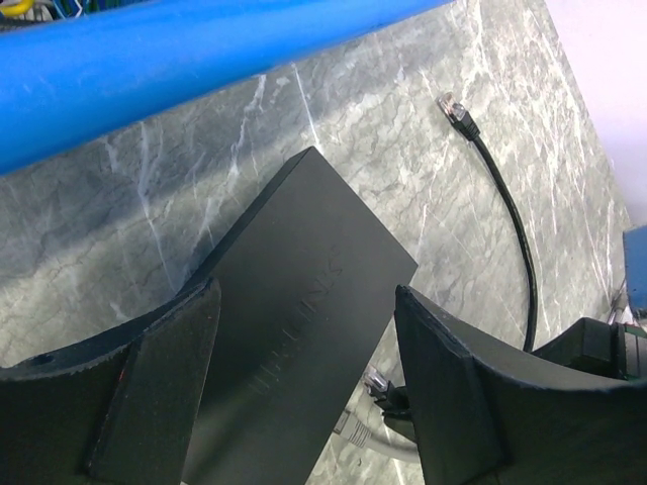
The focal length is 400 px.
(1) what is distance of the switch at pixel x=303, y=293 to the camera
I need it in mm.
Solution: The depth of the switch at pixel x=303, y=293 is 197 mm.
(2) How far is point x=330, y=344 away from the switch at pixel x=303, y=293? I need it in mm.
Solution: Point x=330, y=344 and the switch at pixel x=303, y=293 sit about 30 mm from each other.
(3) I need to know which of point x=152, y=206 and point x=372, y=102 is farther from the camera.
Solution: Between point x=152, y=206 and point x=372, y=102, the greater distance from the camera belongs to point x=372, y=102.
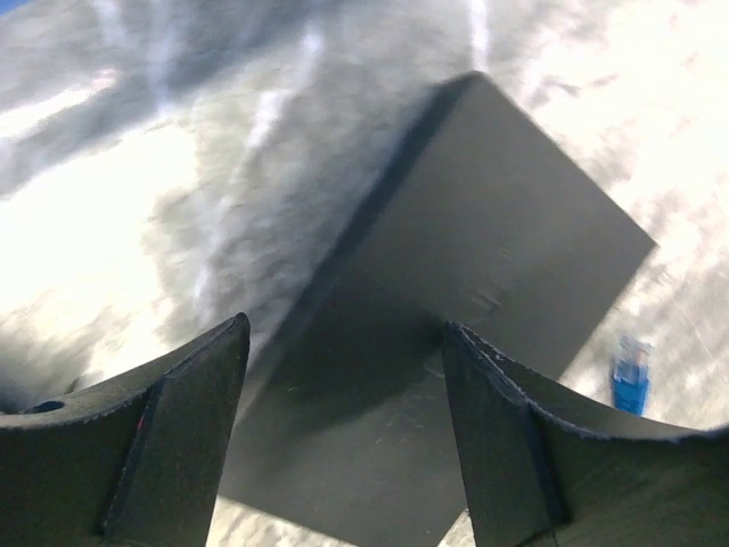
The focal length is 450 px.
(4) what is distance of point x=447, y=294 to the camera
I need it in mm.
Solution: The depth of point x=447, y=294 is 149 mm.
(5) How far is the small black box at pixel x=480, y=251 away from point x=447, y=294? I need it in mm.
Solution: The small black box at pixel x=480, y=251 and point x=447, y=294 sit about 18 mm from each other.
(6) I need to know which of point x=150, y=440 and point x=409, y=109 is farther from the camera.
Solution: Between point x=150, y=440 and point x=409, y=109, the greater distance from the camera belongs to point x=409, y=109.
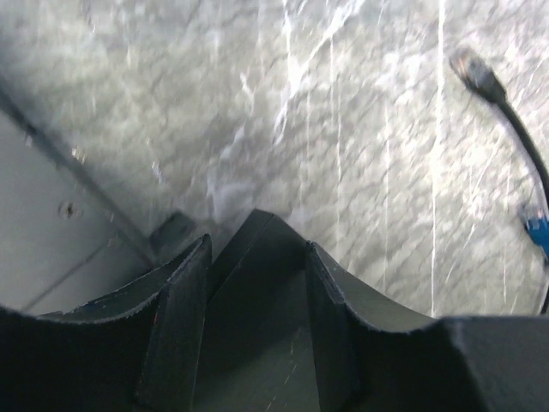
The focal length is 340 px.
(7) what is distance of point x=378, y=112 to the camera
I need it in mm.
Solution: The depth of point x=378, y=112 is 193 mm.
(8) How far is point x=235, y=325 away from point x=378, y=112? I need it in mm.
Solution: Point x=235, y=325 and point x=378, y=112 sit about 140 mm from each other.
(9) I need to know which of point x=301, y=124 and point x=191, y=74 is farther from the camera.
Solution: Between point x=301, y=124 and point x=191, y=74, the greater distance from the camera belongs to point x=301, y=124.
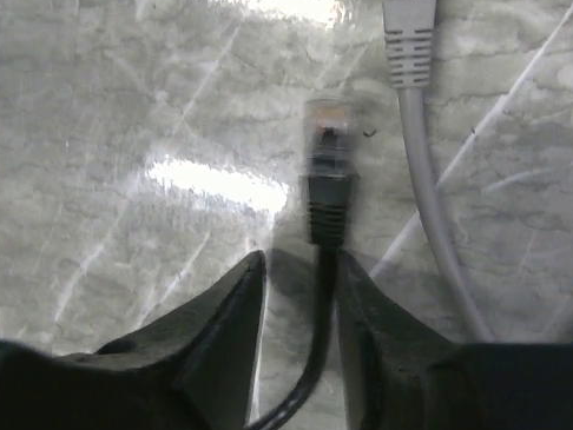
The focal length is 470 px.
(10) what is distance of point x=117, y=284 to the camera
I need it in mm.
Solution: The depth of point x=117, y=284 is 173 mm.
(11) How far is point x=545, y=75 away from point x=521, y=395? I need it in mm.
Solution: Point x=545, y=75 and point x=521, y=395 sit about 121 mm from each other.
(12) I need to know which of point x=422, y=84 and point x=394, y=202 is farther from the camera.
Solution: Between point x=422, y=84 and point x=394, y=202, the greater distance from the camera belongs to point x=394, y=202.
